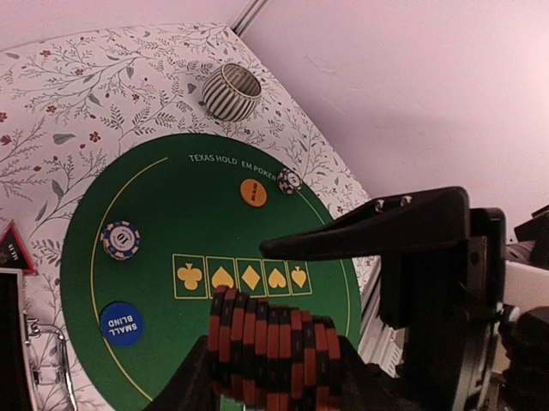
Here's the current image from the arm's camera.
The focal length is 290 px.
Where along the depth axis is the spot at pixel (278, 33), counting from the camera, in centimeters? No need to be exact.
70 centimeters

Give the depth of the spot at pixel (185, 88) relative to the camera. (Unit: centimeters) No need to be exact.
48 centimeters

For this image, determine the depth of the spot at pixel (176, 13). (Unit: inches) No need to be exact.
21 inches

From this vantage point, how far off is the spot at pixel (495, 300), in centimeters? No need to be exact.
9 centimeters

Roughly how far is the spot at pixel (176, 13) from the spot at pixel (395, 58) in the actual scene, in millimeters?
504 millimeters

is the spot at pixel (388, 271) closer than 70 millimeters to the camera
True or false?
false

